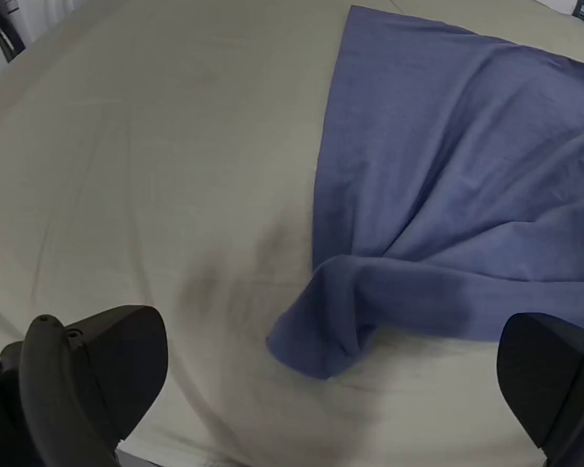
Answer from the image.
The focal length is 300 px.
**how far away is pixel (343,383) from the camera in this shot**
0.158m.

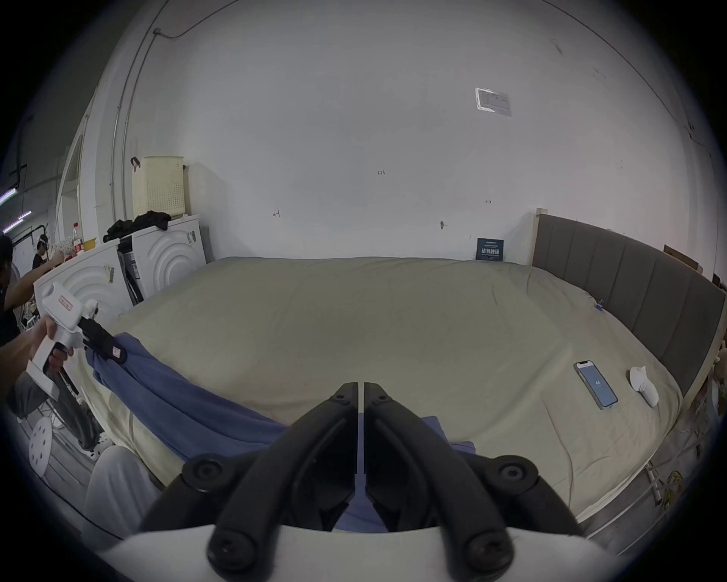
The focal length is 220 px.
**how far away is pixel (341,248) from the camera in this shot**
1.234m.

